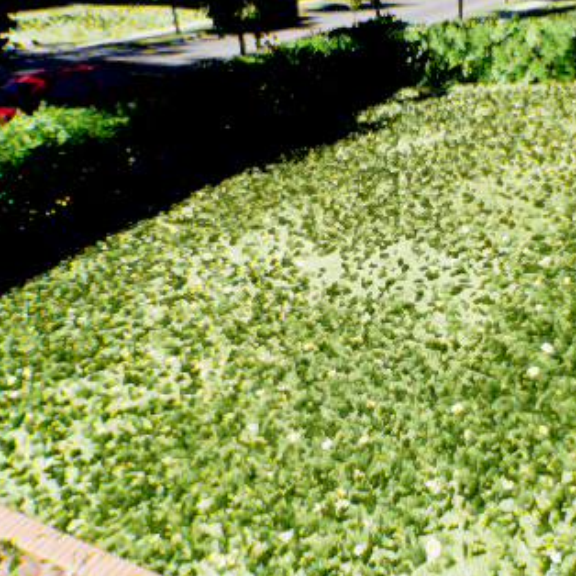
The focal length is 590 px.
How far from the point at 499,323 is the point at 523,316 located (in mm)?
224

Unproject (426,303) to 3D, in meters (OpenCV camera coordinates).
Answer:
(1.46, 0.15, 5.94)

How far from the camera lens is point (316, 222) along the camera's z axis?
330 inches

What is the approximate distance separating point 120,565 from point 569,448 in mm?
2961

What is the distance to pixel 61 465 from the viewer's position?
16.9 feet

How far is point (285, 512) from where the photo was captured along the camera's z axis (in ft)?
13.5

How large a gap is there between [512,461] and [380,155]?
312 inches

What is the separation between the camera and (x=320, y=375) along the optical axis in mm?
5399

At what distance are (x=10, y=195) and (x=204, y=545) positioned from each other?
275 inches

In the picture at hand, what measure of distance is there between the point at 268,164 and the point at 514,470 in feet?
30.1

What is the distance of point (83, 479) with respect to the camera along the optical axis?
5.00m

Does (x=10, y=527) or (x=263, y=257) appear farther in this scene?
(x=263, y=257)

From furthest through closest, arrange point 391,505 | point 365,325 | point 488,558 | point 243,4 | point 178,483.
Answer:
point 243,4 → point 365,325 → point 178,483 → point 391,505 → point 488,558

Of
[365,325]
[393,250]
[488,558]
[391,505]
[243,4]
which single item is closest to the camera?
[488,558]

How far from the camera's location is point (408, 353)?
5270 mm

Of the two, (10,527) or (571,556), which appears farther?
(10,527)

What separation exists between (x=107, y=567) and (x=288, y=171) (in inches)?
319

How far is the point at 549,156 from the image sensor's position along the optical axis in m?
8.66

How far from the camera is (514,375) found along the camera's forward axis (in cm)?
405

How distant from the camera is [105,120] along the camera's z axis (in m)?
10.3

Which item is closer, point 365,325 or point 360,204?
point 365,325

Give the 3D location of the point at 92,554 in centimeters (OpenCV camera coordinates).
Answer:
(-121, 173, 422)

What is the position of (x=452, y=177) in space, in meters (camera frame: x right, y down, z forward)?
(2.61, -1.75, 8.82)
